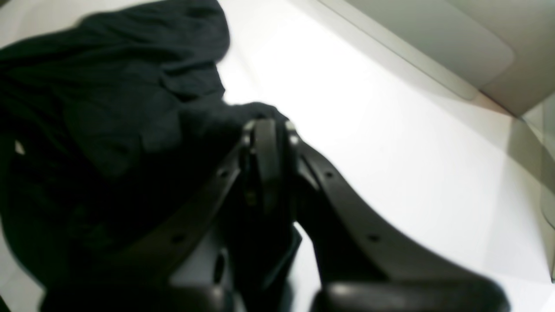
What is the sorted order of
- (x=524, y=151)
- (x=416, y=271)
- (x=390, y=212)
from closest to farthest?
(x=416, y=271) < (x=390, y=212) < (x=524, y=151)

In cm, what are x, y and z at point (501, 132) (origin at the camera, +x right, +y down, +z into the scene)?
(44.5, -4.7, 46.8)

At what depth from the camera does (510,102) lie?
488 millimetres

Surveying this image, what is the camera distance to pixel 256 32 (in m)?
0.436

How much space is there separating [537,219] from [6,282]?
711 millimetres

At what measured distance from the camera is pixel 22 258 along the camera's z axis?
213 mm

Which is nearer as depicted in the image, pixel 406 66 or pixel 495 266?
pixel 495 266

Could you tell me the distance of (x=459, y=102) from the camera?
481 millimetres

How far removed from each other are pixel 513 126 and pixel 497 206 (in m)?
0.216

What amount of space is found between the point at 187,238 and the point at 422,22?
0.622m

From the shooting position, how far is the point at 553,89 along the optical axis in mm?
430

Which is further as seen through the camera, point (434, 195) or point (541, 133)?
point (541, 133)

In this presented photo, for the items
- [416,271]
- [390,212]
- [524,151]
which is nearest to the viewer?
[416,271]

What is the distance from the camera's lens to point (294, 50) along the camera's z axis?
43.8 cm

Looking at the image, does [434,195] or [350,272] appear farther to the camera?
[434,195]

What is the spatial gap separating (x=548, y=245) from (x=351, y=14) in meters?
0.557

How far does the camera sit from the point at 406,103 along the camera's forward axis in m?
0.442

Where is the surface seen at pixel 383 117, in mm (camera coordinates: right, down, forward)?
(182, -68, 413)

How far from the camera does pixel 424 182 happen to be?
0.372m

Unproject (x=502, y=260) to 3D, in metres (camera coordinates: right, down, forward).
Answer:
(0.326, 0.152, 0.340)

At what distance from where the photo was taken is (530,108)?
474 mm

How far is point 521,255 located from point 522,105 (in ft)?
1.026

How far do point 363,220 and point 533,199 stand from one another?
0.550 m
